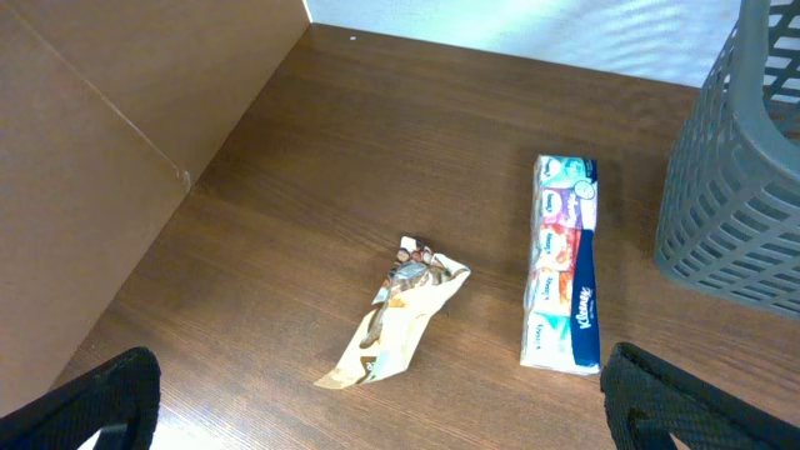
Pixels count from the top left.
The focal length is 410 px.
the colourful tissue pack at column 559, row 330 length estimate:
262 mm
